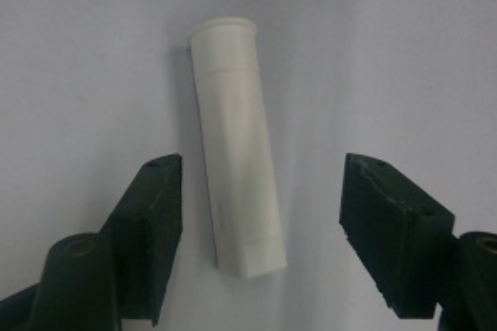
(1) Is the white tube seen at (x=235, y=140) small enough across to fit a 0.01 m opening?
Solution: Nope.
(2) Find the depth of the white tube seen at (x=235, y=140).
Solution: About 12.3 cm.
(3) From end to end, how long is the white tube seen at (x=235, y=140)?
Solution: About 8.7 cm.
